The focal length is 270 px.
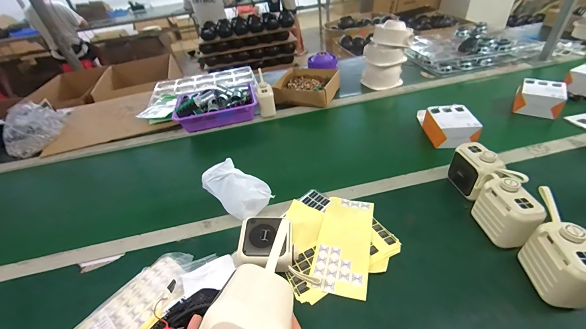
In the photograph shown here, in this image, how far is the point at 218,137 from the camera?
33.91 inches

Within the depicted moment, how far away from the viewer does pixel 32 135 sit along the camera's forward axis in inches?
36.80

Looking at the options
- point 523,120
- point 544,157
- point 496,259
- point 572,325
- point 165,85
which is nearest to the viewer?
point 572,325

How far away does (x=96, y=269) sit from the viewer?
520mm

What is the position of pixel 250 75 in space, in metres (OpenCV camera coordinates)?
(-0.195, -0.407, 1.214)

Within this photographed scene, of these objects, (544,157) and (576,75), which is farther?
(576,75)

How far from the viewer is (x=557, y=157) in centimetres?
61.2

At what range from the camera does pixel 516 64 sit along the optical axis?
1039mm

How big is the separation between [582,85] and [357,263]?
3.015ft

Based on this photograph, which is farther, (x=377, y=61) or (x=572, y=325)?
(x=377, y=61)

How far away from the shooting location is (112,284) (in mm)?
482

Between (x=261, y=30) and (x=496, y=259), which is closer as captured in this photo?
(x=496, y=259)

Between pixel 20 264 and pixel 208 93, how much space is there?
0.639 m

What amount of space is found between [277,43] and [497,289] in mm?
2433

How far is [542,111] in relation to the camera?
725mm

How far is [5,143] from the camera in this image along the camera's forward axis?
3.053 ft

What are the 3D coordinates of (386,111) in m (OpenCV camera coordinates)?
(0.381, -0.219, 1.084)

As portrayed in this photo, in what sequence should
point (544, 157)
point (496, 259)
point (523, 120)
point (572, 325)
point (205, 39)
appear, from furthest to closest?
point (205, 39), point (523, 120), point (544, 157), point (496, 259), point (572, 325)

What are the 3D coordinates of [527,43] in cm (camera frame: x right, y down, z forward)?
(94.3, -48.9, 106.5)

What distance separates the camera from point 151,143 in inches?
35.45

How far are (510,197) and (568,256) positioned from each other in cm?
10.6

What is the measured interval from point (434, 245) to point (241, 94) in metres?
0.743

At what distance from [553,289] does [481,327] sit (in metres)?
0.112
